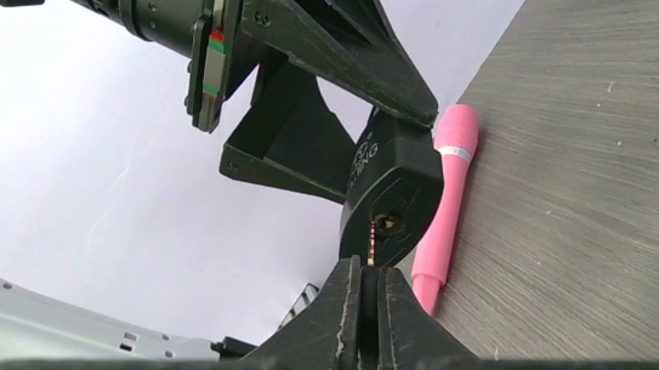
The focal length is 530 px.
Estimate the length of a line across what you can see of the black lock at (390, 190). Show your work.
Physical size ≈ 3.7 cm
Endpoints: (348, 181), (440, 201)
Apparent size = sqrt((440 - 348)^2 + (201 - 181)^2) = 94 px
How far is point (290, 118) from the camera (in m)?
0.254
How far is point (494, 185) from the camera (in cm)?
49.9
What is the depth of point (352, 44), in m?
0.202
